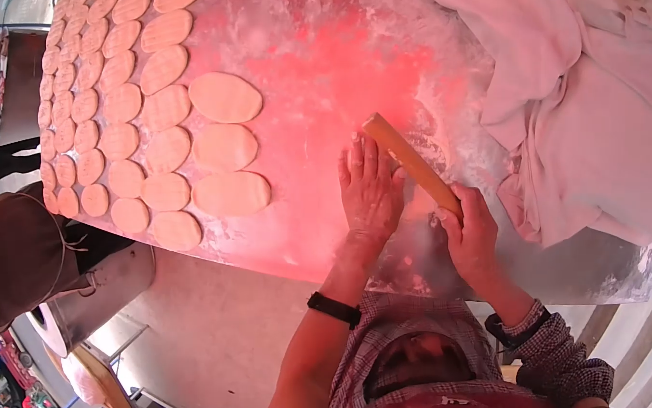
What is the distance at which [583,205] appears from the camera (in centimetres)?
33.2

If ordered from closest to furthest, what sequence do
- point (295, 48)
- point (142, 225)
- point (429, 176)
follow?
point (429, 176)
point (295, 48)
point (142, 225)

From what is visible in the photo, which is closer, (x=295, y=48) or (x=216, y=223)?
(x=295, y=48)

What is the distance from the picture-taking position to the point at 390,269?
0.473 metres

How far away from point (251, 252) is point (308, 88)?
11.84 inches

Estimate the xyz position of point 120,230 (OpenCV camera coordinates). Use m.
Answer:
(-0.505, 0.062, 0.596)

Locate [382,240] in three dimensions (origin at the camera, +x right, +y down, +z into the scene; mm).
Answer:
(78, 50, 404)

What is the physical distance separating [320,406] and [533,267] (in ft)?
1.339

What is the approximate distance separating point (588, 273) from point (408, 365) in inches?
15.31

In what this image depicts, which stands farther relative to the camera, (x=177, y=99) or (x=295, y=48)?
(x=177, y=99)

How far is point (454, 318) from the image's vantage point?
1.817ft

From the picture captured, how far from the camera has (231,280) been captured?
160.3cm

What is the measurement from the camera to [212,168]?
49.5 centimetres

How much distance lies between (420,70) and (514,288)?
33.5 centimetres

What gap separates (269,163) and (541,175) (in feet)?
1.386

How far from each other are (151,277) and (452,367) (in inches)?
78.00

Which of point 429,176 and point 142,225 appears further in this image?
point 142,225

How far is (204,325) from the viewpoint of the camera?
6.118 ft

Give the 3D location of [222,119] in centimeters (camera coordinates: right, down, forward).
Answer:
(-17.8, -14.2, 46.9)

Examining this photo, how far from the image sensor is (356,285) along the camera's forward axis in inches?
14.76

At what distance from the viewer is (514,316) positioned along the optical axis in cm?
31.4

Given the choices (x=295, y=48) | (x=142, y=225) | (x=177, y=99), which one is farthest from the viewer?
(x=142, y=225)

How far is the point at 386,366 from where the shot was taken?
0.428 m
